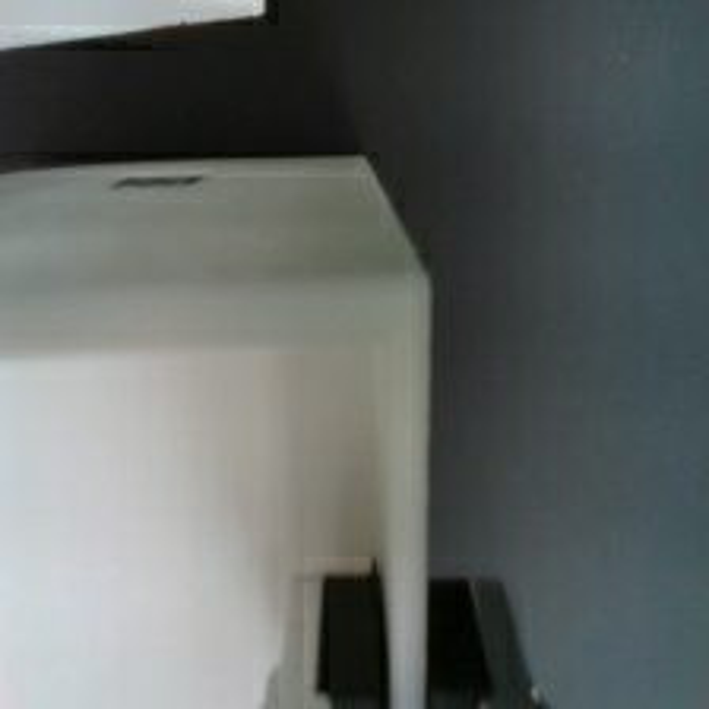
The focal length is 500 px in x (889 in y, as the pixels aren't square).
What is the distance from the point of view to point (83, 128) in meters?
0.165

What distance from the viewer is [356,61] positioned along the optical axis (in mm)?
167

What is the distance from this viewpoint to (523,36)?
6.67 inches

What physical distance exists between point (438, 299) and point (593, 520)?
8.2 cm

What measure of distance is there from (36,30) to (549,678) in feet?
0.750

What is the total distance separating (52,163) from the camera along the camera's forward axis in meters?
0.166

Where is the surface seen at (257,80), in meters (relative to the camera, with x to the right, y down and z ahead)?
(-0.034, -0.050, 0.166)

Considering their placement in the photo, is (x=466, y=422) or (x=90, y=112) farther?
(x=466, y=422)

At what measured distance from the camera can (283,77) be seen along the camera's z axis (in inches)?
6.56

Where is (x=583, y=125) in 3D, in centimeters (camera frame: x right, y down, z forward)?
(7.8, -4.4, 17.5)

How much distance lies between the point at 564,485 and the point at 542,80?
8.7cm

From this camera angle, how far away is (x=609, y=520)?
0.198m

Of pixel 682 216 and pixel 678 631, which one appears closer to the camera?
pixel 682 216

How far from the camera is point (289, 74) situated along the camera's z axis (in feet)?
0.547

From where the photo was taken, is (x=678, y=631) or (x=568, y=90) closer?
(x=568, y=90)

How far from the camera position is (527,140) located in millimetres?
174

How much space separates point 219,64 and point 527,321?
119 mm

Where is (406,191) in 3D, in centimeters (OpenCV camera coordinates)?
(1.6, -3.1, 17.4)

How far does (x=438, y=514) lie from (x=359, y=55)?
10.0 cm

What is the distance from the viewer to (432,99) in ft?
0.560
